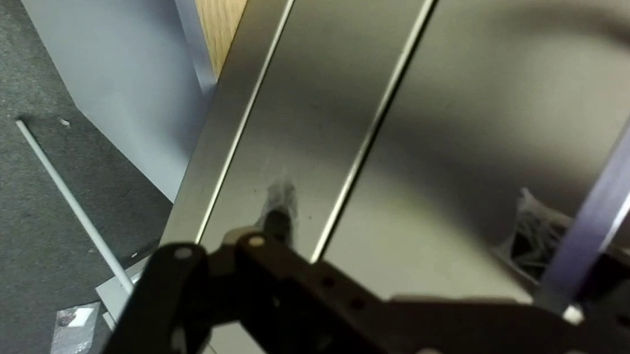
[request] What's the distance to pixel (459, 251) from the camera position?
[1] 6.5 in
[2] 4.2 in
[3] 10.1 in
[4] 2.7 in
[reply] 1
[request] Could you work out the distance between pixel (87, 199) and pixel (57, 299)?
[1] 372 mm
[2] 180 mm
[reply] 1
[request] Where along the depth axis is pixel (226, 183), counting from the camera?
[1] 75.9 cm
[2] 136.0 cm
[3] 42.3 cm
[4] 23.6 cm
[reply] 4
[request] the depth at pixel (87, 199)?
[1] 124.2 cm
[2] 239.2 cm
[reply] 1
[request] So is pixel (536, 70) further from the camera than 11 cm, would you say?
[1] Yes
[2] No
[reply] 1
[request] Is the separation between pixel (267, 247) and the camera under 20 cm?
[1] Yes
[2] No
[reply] 1
